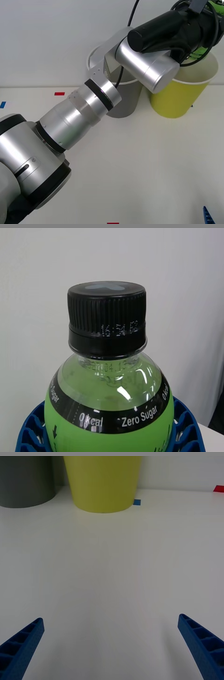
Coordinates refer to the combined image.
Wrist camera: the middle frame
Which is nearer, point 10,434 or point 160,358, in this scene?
point 10,434

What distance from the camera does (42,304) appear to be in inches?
8.25

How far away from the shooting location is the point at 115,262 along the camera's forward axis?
269 mm

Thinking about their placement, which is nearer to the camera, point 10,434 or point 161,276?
point 10,434

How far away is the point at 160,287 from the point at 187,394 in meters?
0.463

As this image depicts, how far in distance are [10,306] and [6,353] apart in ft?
0.165

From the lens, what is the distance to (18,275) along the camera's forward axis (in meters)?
0.185

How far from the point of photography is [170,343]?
461 mm

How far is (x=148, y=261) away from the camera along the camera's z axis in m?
0.320

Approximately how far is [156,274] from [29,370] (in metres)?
0.275

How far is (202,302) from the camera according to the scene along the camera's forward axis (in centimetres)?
53.7

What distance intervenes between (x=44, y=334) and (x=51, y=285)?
2.33 inches

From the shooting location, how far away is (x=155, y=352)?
1.386 ft

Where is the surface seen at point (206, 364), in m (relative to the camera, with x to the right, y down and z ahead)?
(0.383, 0.100, 0.742)

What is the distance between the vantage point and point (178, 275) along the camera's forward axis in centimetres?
40.1

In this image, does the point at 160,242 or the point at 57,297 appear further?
the point at 160,242

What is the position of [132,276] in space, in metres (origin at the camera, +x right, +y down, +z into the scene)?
(0.035, -0.106, 0.303)
